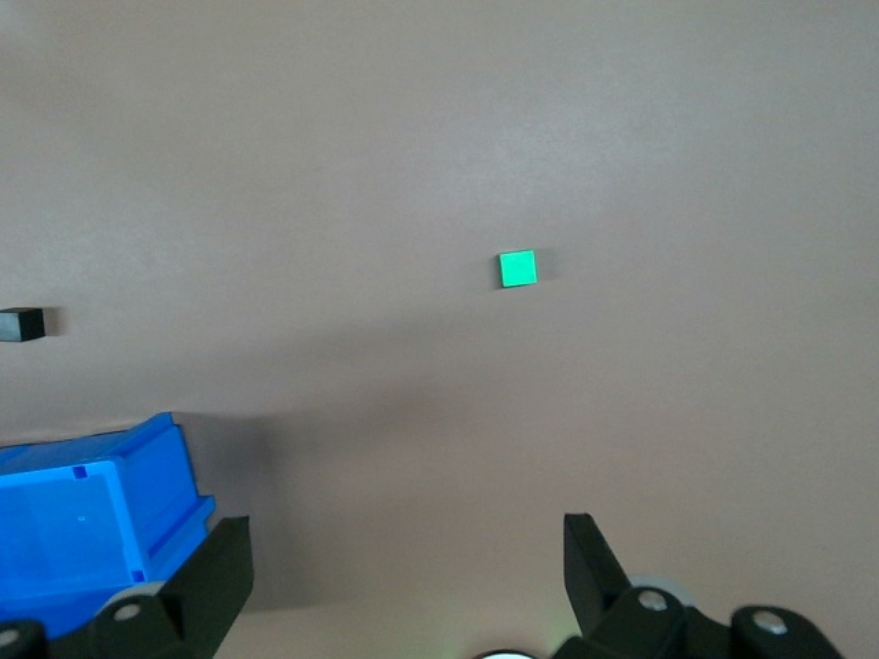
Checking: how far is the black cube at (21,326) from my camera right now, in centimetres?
Roughly 59.9 centimetres.
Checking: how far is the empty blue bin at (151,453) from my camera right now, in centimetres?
Roughly 57.9 centimetres.
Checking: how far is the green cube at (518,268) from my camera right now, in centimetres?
Roughly 56.3 centimetres.
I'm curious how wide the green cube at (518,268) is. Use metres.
Approximately 0.039 metres.
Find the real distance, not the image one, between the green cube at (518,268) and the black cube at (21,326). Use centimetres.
Roughly 56.4 centimetres.
